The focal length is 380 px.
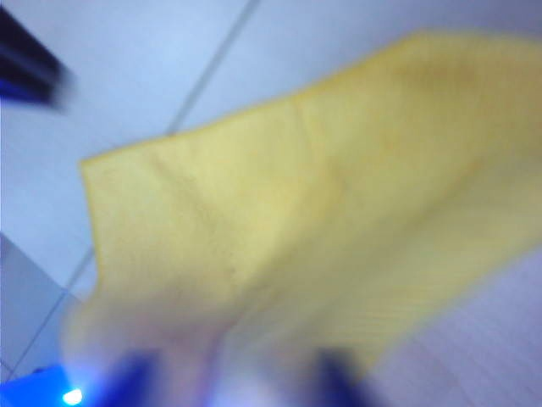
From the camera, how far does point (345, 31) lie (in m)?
0.221

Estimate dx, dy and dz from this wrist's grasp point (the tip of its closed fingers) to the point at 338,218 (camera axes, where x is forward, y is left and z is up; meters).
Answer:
(0.105, -0.042, 0.029)

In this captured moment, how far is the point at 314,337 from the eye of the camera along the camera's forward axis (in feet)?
0.663

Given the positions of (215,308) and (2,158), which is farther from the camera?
(2,158)

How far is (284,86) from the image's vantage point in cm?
22.6

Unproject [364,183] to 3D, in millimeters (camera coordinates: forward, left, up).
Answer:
(201, -46, 10)

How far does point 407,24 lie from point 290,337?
182 millimetres

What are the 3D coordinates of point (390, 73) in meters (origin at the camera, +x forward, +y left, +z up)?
(0.209, -0.062, 0.070)

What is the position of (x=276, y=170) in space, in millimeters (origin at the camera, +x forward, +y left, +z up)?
(214, 0, 18)

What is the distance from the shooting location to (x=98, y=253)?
0.787 ft

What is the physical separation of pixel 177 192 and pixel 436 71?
158 mm

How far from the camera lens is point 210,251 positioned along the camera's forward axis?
220mm

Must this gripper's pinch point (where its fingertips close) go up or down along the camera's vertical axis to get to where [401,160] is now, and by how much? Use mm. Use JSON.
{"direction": "up", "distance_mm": 59}

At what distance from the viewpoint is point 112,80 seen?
25.2cm

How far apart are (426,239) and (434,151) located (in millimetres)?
45

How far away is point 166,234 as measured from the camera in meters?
0.228

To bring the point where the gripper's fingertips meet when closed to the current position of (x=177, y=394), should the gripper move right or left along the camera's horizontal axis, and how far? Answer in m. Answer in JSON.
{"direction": "left", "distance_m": 0.045}

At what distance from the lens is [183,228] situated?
0.740ft

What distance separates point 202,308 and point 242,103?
0.400 ft

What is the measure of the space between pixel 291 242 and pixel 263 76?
10.1 centimetres

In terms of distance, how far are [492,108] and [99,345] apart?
0.253m

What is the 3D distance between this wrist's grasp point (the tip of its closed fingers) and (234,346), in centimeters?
12.0

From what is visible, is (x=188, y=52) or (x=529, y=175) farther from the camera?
(x=188, y=52)

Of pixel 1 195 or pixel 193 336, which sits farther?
pixel 1 195

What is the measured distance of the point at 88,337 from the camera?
0.770 ft
